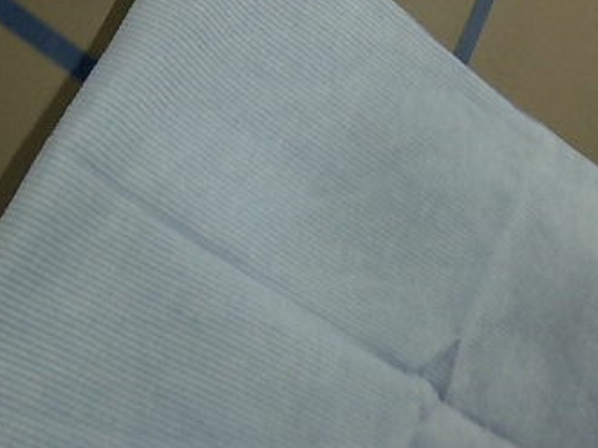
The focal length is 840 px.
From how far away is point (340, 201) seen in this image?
0.35 m

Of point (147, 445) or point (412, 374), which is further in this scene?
point (412, 374)

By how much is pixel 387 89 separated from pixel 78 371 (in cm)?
18.2

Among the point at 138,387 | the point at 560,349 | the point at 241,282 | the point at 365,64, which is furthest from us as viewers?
the point at 560,349

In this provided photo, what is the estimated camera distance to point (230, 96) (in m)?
0.33

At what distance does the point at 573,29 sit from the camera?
18.30 inches

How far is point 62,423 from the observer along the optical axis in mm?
277

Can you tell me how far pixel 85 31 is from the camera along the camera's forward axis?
301mm

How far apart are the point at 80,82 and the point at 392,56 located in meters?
0.15

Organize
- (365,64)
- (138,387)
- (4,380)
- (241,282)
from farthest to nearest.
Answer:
(365,64)
(241,282)
(138,387)
(4,380)

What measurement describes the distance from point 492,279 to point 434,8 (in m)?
0.13

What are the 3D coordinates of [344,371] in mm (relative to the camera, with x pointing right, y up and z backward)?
(18, -60, -347)

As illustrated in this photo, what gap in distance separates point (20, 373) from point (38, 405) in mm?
12

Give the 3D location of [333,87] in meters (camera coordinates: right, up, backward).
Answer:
(0.014, 0.058, -0.355)

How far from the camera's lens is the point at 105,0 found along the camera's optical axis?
1.005 feet

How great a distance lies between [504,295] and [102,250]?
20.4cm

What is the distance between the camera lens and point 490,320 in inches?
15.78

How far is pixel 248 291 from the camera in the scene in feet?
1.06

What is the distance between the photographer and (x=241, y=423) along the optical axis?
316 millimetres

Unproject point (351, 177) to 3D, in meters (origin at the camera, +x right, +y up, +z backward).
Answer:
(0.022, 0.020, -0.358)

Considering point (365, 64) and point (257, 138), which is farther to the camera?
point (365, 64)

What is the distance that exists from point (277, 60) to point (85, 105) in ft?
0.28

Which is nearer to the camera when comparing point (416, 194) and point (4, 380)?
point (4, 380)
